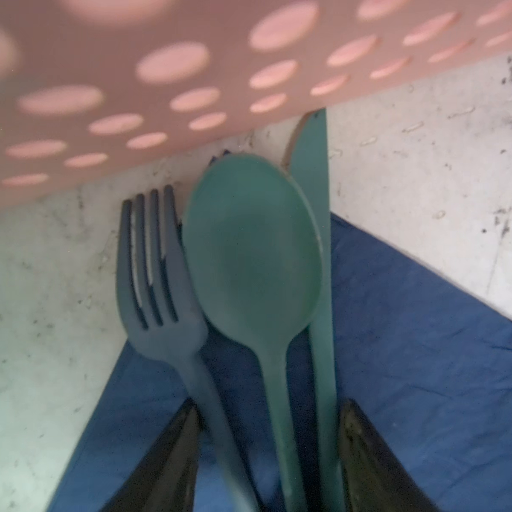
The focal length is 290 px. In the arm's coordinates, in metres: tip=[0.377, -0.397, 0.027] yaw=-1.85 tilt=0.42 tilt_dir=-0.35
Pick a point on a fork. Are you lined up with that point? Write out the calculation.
Fork: at (160, 312)
Going straight down, the gripper lands at: (269, 418)
Gap right in the image ≈ -0.030 m
Gap up in the image ≈ 0.036 m
Image right, in the arm's axes = (cos(yaw), sin(yaw)) = (cos(-1.85), sin(-1.85)) = (-0.276, -0.961)
Image up, in the arm's axes = (-sin(yaw), cos(yaw)) = (0.961, -0.276)
Move = gap right × image right + gap up × image up = -0.030 × (-0.276, -0.961) + 0.036 × (0.961, -0.276) = (0.043, 0.019) m
New position = tip + move = (0.377, -0.397) + (0.043, 0.019) = (0.420, -0.378) m
Length of the move = √(0.043² + 0.019²) = 0.047 m
Lined up (within 0.02 m)? 0.047 ≥ 0.02, so no
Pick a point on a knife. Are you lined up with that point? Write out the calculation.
Knife: at (308, 166)
Going straight down, the gripper lands at: (269, 418)
Gap right in the image ≈ 0.013 m
Gap up in the image ≈ 0.075 m
Image right, in the arm's axes = (cos(yaw), sin(yaw)) = (cos(-1.85), sin(-1.85)) = (-0.276, -0.961)
Image up, in the arm's axes = (-sin(yaw), cos(yaw)) = (0.961, -0.276)
Move = gap right × image right + gap up × image up = 0.013 × (-0.276, -0.961) + 0.075 × (0.961, -0.276) = (0.068, -0.033) m
New position = tip + move = (0.377, -0.397) + (0.068, -0.033) = (0.445, -0.430) m
Length of the move = √(0.068² + (-0.033)²) = 0.076 m
Lined up (within 0.02 m)? 0.076 ≥ 0.02, so no
